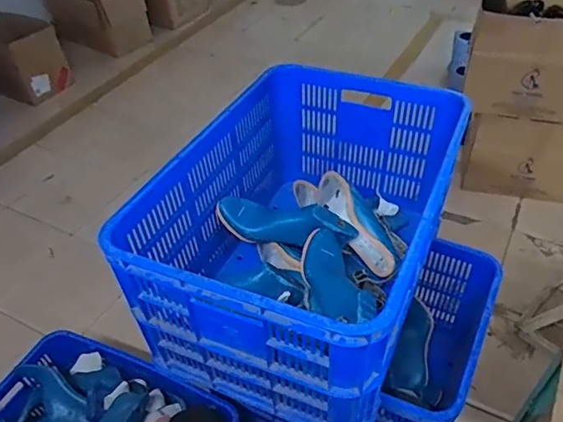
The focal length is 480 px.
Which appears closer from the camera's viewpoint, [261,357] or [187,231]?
[261,357]

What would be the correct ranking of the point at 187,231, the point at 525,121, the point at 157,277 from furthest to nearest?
the point at 525,121, the point at 187,231, the point at 157,277

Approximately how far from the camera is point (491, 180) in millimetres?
2100

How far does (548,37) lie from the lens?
1.649m

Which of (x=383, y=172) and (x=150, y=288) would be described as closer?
(x=150, y=288)

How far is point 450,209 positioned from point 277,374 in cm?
162.9

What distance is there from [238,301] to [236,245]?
47.8 centimetres

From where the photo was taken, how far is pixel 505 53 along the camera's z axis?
171.1 cm

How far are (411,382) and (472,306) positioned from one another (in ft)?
0.813

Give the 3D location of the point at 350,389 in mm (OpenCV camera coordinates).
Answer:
(93, 242, 640)

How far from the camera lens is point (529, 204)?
2118mm

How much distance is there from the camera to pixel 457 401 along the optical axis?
0.791 metres

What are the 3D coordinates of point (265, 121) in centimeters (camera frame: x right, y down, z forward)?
(-3.6, -19.7, 107.6)

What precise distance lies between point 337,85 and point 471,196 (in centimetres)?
134.2

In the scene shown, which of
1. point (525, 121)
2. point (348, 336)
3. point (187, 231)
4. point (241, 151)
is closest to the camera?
point (348, 336)

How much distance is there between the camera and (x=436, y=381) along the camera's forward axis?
1.076 metres

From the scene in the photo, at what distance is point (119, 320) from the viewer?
79.24 inches

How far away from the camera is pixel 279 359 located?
667 mm

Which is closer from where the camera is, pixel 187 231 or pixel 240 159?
pixel 187 231

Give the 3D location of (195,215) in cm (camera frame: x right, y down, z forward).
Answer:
(-16.2, 1.0, 91.1)

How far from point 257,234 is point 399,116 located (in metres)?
0.388

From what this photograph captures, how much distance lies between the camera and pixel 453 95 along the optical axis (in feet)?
3.161

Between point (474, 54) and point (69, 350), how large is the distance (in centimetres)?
165.9
